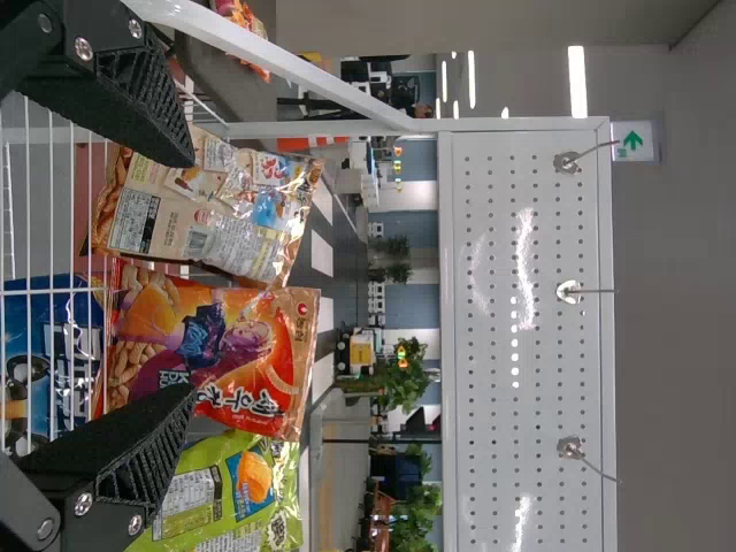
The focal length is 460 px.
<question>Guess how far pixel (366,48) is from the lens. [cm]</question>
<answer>232.8 centimetres</answer>
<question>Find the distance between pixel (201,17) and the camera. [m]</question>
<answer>0.303 metres</answer>
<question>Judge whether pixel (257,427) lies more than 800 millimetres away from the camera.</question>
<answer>no</answer>
